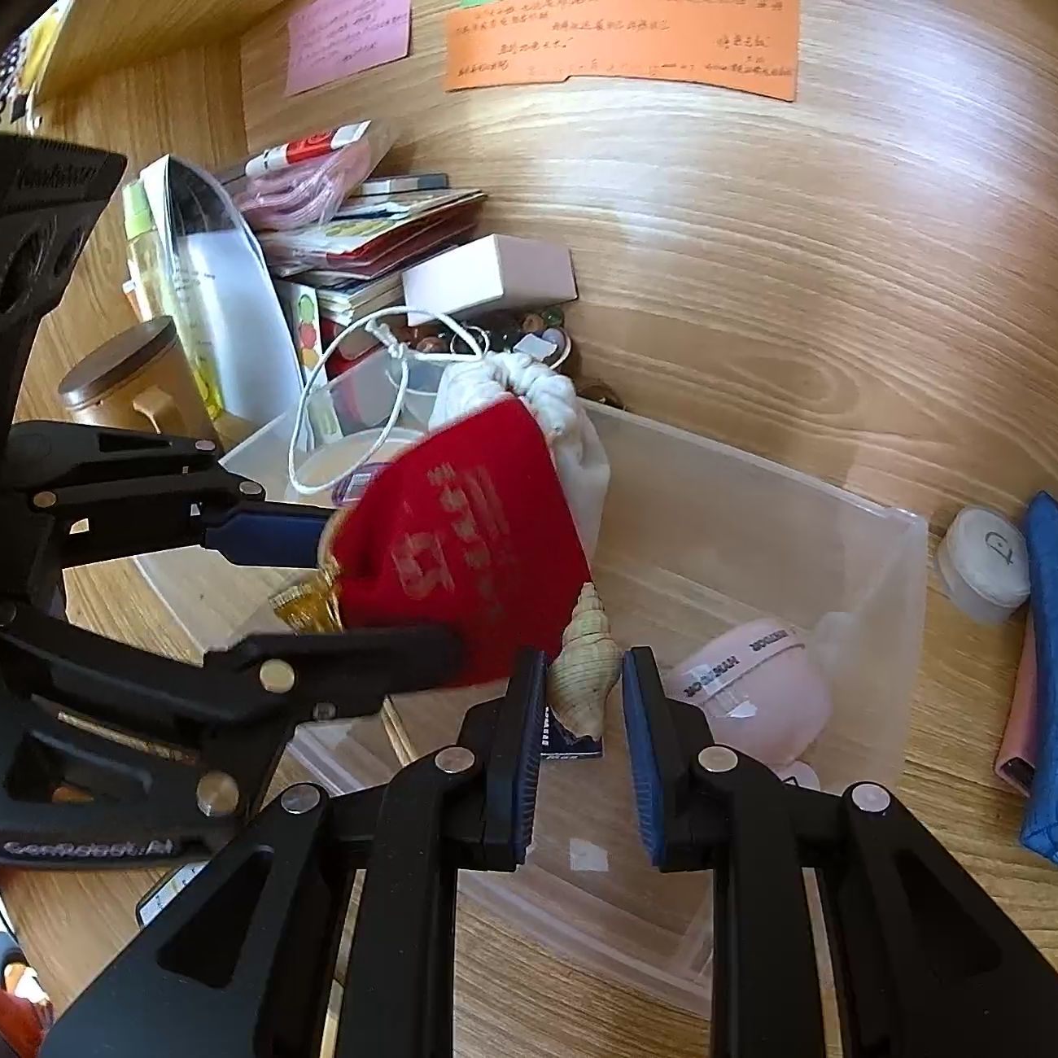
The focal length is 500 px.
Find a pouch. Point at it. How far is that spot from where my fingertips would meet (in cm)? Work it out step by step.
Where the fingertips would meet: at (582, 679), depth ~ 12.9 cm
Pouch: at (465, 554), depth ~ 11.9 cm
Ahead = object depth - fingertip depth = 11.9 - 12.9 = -1.0 cm
Right of the fingertips ~ -2.8 cm
Down from the fingertips ~ -3.3 cm
Straight-line distance = sqrt(ahead**2 + right**2 + down**2) = sqrt((-1.0)**2 + (-2.8)**2 + (-3.3)**2) = 4.4 cm
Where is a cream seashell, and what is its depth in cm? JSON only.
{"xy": [583, 668], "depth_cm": 11.9}
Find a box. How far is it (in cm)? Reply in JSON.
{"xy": [872, 652], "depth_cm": 14.7}
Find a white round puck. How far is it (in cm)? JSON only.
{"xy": [985, 562], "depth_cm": 20.2}
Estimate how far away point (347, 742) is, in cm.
17.0
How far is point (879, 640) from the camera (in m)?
0.143
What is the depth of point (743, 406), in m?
0.276
